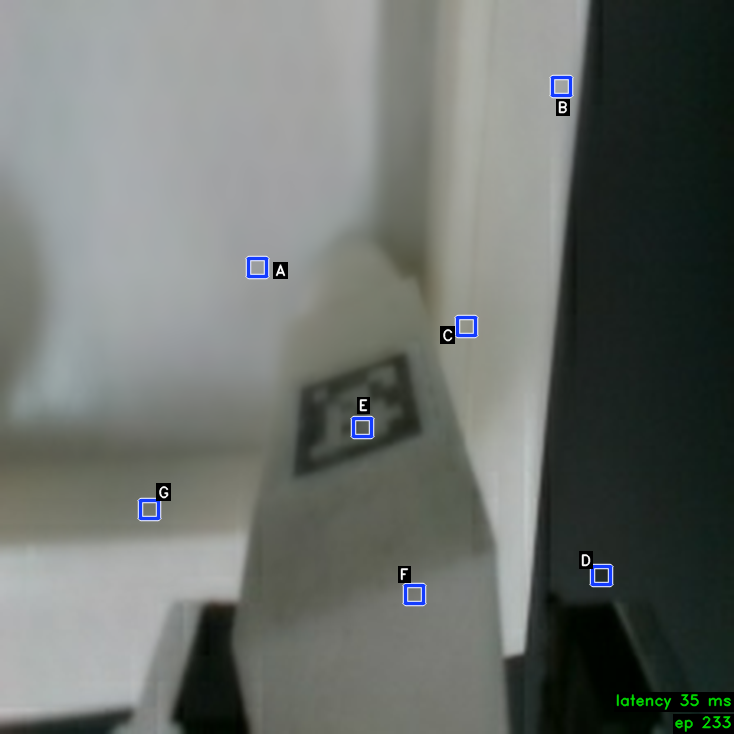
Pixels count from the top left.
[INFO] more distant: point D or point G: point D
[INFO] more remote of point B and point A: point A
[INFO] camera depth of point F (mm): 63
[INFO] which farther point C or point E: point C
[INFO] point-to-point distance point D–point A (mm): 126
